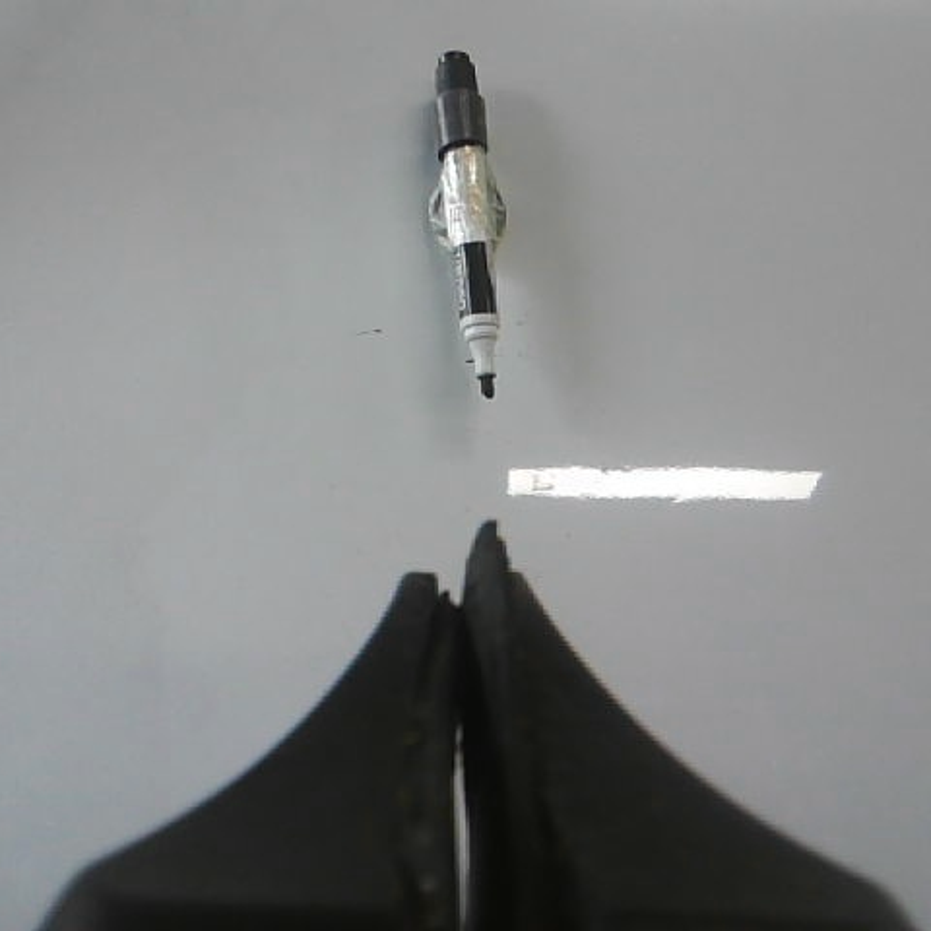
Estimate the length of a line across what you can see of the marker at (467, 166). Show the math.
Physical span ~ 11.0 cm
Endpoints: (467, 55), (467, 342)
Span in the image = 342 - 55 = 287 px
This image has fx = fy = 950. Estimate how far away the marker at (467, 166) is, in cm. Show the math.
Distance = focal length * physical span / span in the image = 950 * 11.0 / 287 = 36.4 cm
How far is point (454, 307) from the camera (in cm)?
38.0
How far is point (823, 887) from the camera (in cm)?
6.1
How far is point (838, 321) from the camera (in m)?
0.383
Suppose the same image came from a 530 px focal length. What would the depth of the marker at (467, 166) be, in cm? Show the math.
Distance = focal length * physical span / span in the image = 530 * 11.0 / 287 = 20.3 cm
